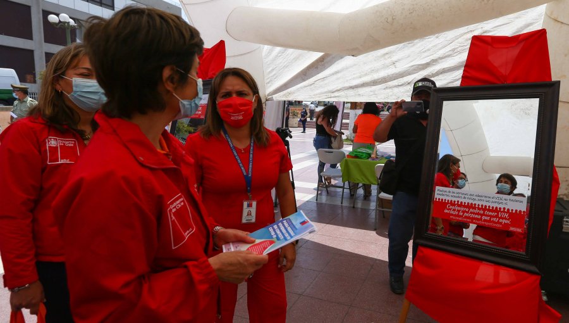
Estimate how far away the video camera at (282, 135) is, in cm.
476.2
